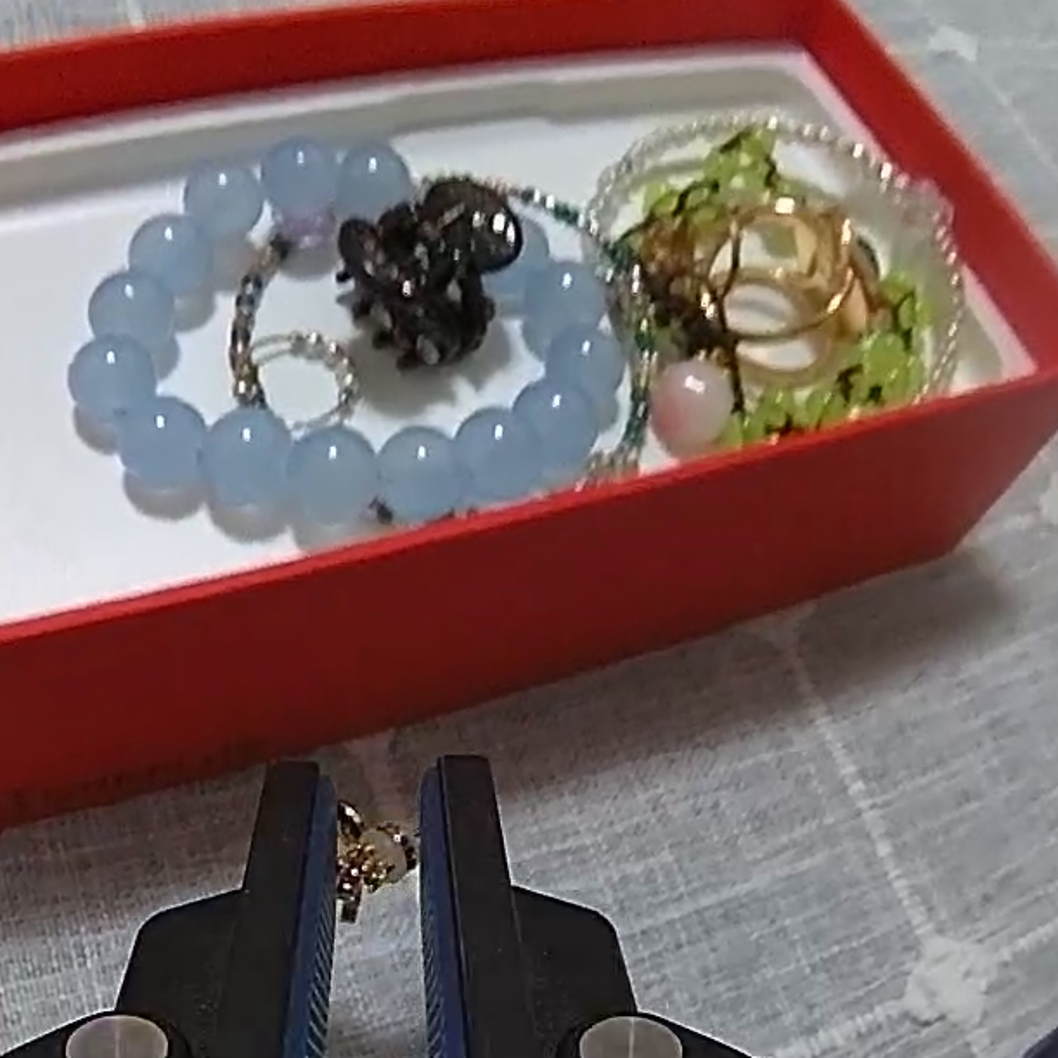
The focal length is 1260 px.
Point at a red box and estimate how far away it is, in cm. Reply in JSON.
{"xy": [59, 709], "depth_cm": 14.0}
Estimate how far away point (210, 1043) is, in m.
0.08
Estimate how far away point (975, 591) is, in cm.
21.0
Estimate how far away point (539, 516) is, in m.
0.14
